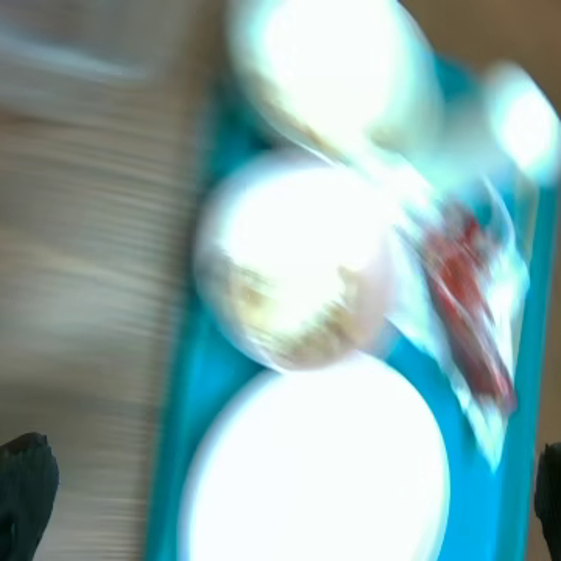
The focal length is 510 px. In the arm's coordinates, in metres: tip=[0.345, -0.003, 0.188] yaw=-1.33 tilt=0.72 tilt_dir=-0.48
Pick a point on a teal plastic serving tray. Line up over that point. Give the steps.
Teal plastic serving tray: pixel (211, 373)
Going straight down, the gripper lands at: (108, 363)
Gap right in the image ≈ 0.056 m
Gap up in the image ≈ -0.008 m
Image right, in the arm's axes = (cos(yaw), sin(yaw)) = (cos(-1.33), sin(-1.33)) = (0.238, -0.971)
Image up, in the arm's axes = (-sin(yaw), cos(yaw)) = (0.971, 0.238)
Move = gap right × image right + gap up × image up = 0.056 × (0.238, -0.971) + (-0.008) × (0.971, 0.238) = (0.006, -0.056) m
New position = tip + move = (0.345, -0.003) + (0.006, -0.056) = (0.351, -0.059) m
Distance to move = √(0.006² + (-0.056)²) = 0.056 m
Lined up to begin with (within 0.02 m)? 0.056 ≥ 0.02, so no
